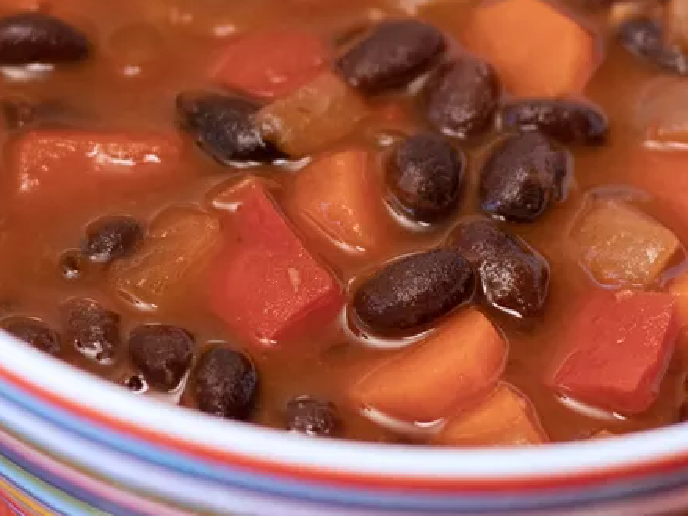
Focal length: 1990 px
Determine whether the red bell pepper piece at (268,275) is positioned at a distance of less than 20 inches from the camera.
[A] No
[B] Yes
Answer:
B
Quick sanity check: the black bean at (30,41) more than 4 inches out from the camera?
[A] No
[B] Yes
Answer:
B
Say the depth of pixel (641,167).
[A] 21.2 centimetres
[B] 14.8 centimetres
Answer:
A
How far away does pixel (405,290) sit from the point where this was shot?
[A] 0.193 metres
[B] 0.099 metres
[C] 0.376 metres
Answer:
A
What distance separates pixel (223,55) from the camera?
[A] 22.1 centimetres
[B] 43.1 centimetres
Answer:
A
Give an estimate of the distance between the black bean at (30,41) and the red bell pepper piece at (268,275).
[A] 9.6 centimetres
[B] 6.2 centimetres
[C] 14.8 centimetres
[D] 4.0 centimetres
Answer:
D
